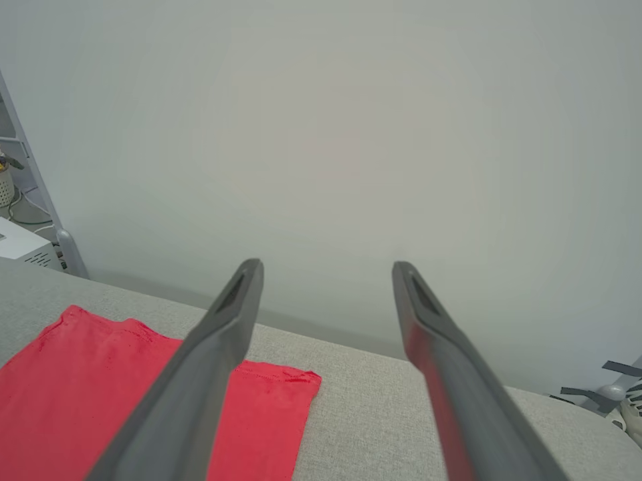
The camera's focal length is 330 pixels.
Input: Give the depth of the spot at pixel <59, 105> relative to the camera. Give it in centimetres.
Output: around 56.5 centimeters
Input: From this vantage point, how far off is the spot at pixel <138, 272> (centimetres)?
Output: around 76.7 centimeters
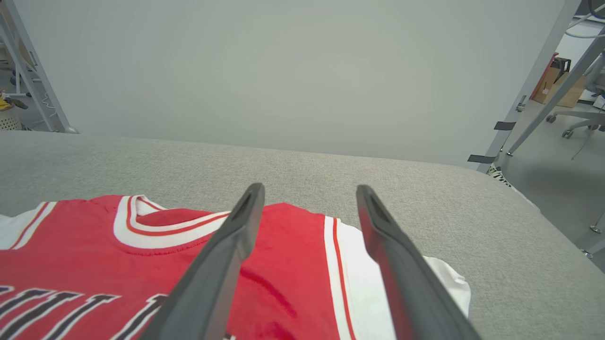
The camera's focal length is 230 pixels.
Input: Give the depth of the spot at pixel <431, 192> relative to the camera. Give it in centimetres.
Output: around 31.2 centimeters
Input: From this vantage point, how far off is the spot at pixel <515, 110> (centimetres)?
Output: around 50.4 centimeters
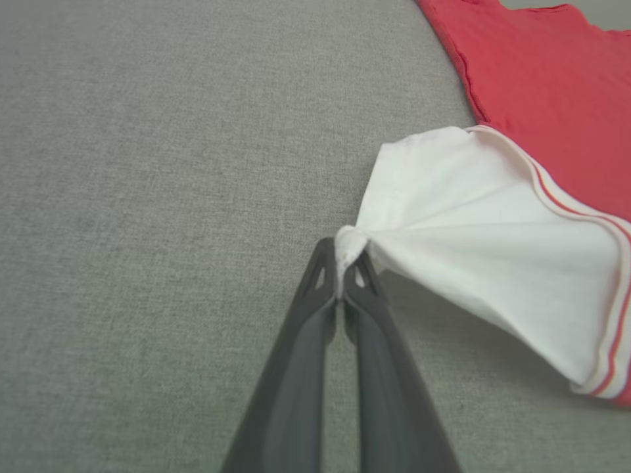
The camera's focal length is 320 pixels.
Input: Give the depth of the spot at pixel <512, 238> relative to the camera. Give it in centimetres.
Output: around 13.7 centimeters
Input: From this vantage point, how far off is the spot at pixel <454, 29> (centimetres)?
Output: around 25.7 centimeters
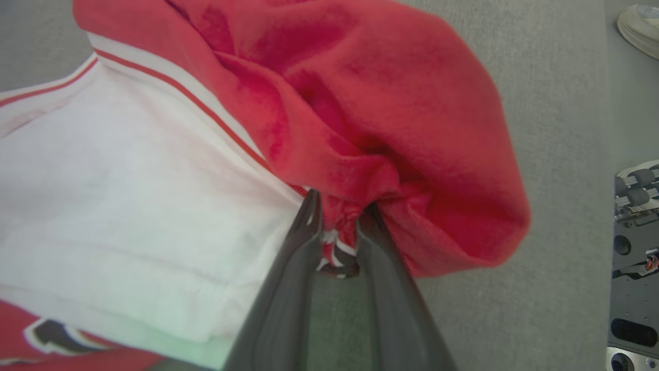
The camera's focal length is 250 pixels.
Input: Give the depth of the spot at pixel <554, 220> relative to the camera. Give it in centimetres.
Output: around 12.4 centimeters
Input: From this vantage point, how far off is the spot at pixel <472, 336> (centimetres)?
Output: around 10.3 centimeters
